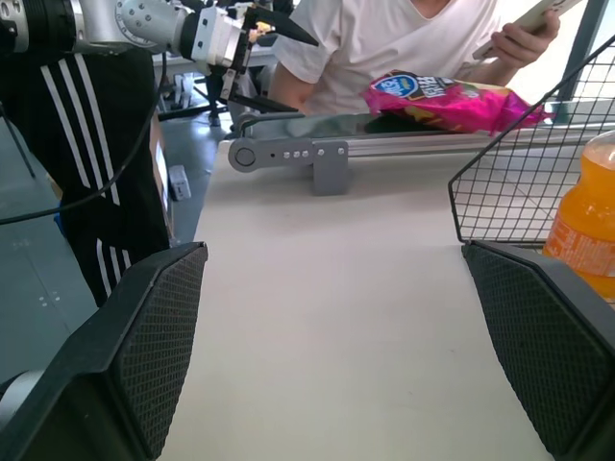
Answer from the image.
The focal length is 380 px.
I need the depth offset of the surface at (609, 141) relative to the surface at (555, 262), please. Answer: 18.0 cm
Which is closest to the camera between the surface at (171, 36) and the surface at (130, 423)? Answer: The surface at (130, 423)
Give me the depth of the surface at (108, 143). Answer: 68.3 cm
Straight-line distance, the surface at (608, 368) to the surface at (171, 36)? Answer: 46.4 cm
